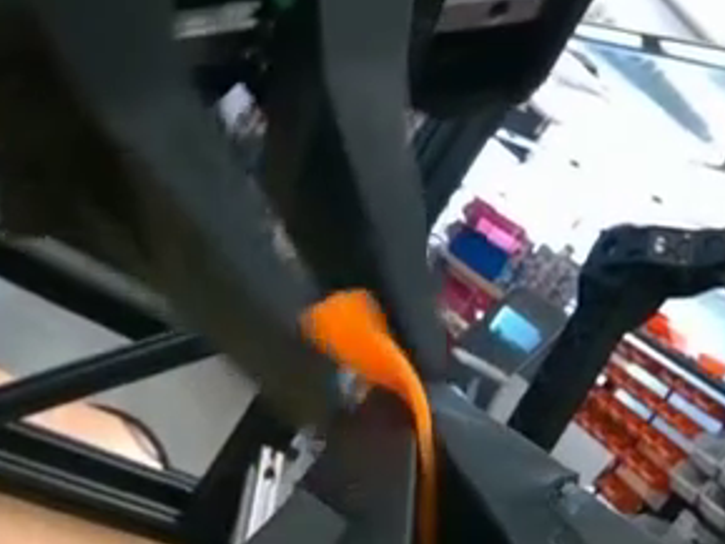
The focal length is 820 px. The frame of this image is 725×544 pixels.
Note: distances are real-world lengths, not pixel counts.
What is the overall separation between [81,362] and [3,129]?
450 millimetres

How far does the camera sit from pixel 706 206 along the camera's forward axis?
4813mm

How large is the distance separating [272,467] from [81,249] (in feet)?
1.615

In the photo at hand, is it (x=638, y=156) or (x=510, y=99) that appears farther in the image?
(x=638, y=156)

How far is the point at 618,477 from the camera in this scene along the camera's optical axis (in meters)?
3.663

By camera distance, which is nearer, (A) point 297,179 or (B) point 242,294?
(B) point 242,294

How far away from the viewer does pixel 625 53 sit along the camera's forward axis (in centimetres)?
486.2

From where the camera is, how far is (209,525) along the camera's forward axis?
0.623 meters

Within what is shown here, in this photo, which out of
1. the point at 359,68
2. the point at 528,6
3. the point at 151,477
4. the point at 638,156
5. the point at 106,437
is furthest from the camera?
the point at 638,156

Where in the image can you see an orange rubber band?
[359,334]

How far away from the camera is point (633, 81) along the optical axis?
488.9 cm

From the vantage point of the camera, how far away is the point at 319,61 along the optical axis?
0.438ft

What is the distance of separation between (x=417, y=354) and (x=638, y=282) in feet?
2.332

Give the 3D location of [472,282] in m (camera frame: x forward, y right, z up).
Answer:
(4.386, 0.587, -0.055)

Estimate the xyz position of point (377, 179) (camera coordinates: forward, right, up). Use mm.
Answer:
(127, 2, 14)

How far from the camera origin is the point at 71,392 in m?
0.539

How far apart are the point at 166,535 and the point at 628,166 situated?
15.342ft

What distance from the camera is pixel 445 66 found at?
0.641 feet
